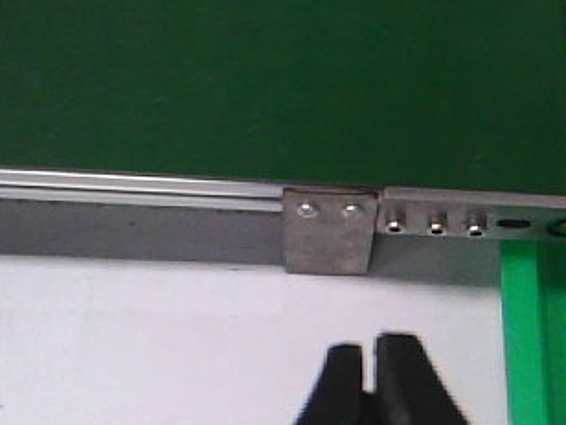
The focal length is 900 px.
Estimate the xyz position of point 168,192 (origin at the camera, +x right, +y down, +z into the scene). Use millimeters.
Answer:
(-38, -7, 307)

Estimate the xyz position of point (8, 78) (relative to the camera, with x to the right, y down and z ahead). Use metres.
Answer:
(-0.094, -0.047, 0.322)

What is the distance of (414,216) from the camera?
1.005 ft

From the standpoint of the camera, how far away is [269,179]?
0.30m

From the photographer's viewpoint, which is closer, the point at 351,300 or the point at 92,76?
the point at 92,76

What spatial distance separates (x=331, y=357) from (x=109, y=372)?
0.834 feet

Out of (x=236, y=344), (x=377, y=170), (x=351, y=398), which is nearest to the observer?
(x=351, y=398)

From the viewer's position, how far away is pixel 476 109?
31.8 centimetres

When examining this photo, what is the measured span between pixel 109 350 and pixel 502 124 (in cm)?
16.9

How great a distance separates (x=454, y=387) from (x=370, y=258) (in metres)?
0.06

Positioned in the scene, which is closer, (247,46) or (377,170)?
(377,170)

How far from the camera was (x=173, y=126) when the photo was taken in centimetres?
31.4

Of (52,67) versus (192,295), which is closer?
(52,67)

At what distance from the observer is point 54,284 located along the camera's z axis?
1.194 feet

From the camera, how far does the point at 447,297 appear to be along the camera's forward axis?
360 millimetres

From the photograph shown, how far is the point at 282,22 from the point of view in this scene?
0.33 metres

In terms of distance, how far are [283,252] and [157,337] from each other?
58mm

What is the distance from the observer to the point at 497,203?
301 millimetres

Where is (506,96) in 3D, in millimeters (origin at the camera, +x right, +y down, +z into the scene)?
(81, -42, 320)

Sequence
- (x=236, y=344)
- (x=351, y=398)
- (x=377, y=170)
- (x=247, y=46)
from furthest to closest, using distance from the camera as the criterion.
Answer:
(x=236, y=344)
(x=247, y=46)
(x=377, y=170)
(x=351, y=398)

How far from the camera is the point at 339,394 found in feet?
0.32

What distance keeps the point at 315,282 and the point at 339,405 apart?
27.0cm

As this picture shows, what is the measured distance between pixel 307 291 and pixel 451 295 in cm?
5.7
